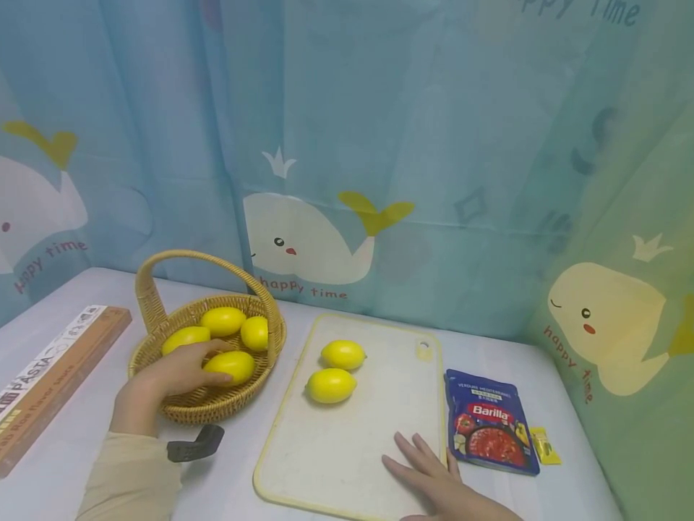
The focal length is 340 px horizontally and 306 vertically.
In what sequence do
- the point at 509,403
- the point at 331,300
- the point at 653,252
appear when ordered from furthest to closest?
the point at 331,300 > the point at 509,403 > the point at 653,252

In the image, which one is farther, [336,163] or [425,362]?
[425,362]

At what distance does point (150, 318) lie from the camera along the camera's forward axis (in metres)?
0.541

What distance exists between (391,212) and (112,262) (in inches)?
24.85

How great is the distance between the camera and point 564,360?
26.59 inches

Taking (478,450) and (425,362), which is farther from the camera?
(425,362)

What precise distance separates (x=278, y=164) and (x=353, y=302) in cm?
34.8

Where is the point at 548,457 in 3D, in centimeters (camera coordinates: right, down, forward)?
(31.2, 33.9, 51.3)

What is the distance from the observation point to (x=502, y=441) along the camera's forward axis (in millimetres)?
511

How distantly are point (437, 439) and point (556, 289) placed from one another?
379mm

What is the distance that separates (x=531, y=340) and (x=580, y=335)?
0.127 metres

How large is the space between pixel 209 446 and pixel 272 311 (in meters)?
0.184

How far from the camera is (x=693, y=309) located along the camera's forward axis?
0.424 metres

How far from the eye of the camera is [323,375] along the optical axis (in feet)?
1.781

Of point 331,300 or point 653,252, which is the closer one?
point 653,252

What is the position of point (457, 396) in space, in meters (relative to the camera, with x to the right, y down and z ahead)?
(0.189, 0.259, 0.578)

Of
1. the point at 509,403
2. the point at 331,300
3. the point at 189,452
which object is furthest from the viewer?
the point at 331,300

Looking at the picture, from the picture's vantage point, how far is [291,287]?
28.57 inches

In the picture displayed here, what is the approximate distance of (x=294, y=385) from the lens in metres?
0.572

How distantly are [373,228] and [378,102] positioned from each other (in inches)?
8.23

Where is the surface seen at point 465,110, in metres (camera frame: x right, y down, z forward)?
(0.157, -0.221, 0.445)

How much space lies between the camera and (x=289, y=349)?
0.649 meters

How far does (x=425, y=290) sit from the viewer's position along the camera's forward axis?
65.6 cm
